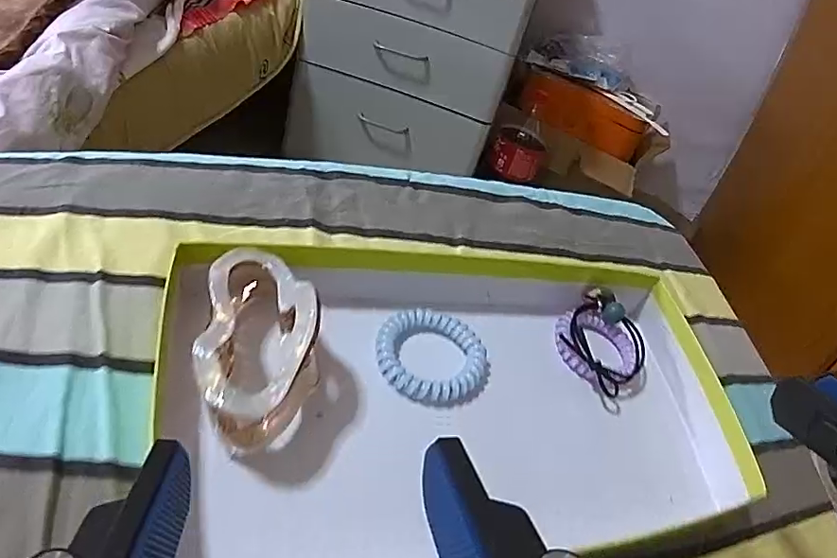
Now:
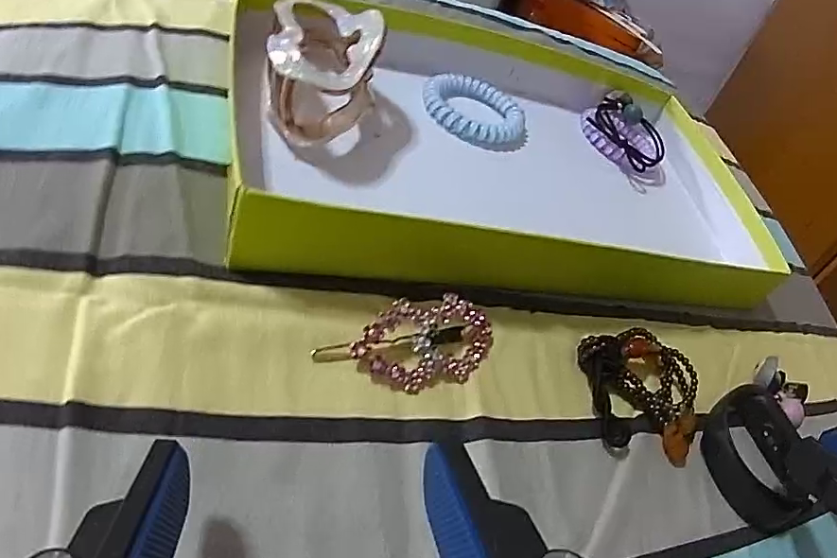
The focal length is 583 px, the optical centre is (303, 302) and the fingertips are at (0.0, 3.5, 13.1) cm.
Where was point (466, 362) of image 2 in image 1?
out of view
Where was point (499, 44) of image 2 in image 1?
[462, 265]
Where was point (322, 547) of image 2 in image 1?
out of view
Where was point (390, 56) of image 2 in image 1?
[344, 295]
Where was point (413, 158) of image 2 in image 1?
[356, 441]
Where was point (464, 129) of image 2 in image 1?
[416, 390]
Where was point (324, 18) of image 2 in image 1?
[267, 276]
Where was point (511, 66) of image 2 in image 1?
[477, 284]
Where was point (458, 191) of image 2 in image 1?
[400, 476]
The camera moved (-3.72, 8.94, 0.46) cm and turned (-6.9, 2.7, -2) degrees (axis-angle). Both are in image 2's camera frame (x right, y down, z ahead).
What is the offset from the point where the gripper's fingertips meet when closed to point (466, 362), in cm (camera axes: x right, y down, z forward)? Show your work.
Match in image 1: out of view, so can't triangulate
Estimated depth ≈ 18.2 cm
Right of the camera = (x − centre x) × depth ÷ focal length = (466 − 303) × 18.2 ÷ 583 = 5.1 cm
Down from the camera = (y − centre y) × depth ÷ focal length = (362 − 302) × 18.2 ÷ 583 = 1.9 cm
Offset = (right, down, depth) − fingertips = (5.1, 1.9, 18.2) − (0.0, 3.5, 13.1) = (5.1, -1.6, 5.1) cm
Between the fingers? no
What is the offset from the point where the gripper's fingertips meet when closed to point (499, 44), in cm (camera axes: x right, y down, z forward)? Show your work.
Match in image 1: (462, 265)
Lens distortion: too large to triangulate
Estimated depth ≈ 28.1 cm
Right of the camera ≈ 10.6 cm
Down from the camera ≈ -14.0 cm
Offset = (right, down, depth) − fingertips = (10.6, -14.0, 28.1) − (0.0, 3.5, 13.1) = (10.6, -17.5, 15.0) cm
Between the fingers? no
